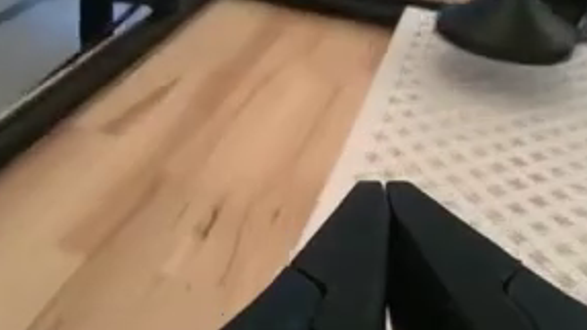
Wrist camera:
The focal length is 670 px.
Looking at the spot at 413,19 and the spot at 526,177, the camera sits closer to the spot at 526,177.
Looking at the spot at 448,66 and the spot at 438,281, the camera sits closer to the spot at 438,281.
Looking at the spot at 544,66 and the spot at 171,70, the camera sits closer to the spot at 544,66.
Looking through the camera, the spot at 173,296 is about 39.3 cm away.
